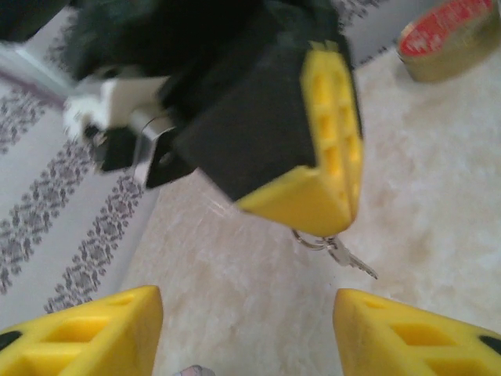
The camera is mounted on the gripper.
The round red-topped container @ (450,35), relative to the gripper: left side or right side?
right
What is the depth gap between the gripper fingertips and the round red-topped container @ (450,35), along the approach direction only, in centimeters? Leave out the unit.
29.7
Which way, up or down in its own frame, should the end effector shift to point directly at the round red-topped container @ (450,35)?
up
